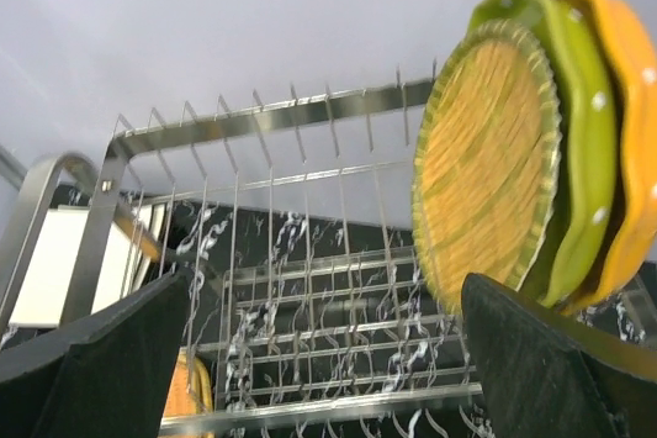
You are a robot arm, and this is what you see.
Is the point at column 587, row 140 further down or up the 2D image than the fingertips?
Up.
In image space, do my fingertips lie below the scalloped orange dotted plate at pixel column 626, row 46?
Yes.
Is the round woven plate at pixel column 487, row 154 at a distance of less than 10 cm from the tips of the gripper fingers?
No.
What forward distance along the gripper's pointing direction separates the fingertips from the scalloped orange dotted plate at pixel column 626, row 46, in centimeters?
10.4 cm.
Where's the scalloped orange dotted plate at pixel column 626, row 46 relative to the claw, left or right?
Right.
